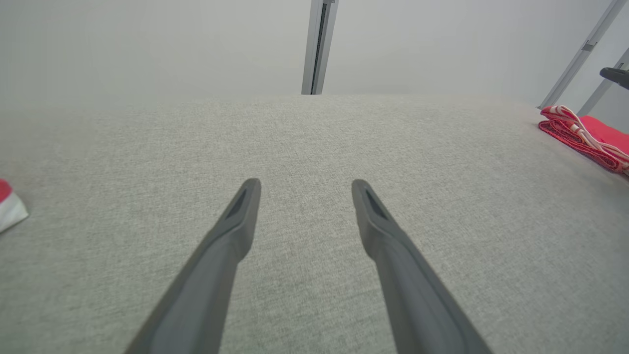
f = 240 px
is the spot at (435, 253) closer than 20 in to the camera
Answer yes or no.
yes

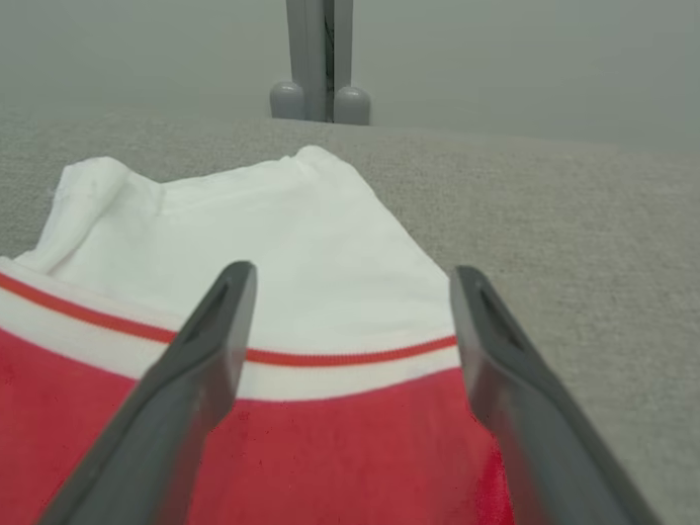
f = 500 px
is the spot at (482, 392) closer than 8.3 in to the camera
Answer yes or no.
yes

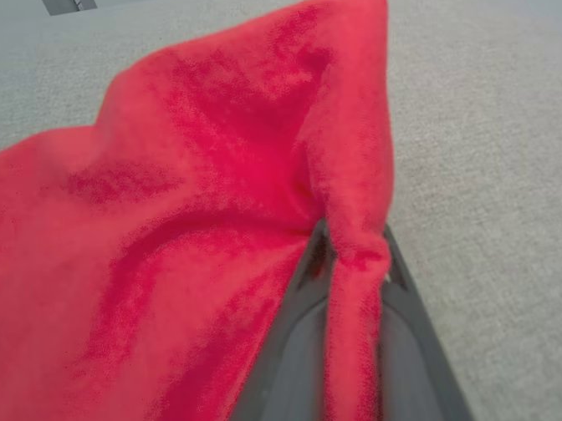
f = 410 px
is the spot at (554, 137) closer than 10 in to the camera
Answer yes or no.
yes

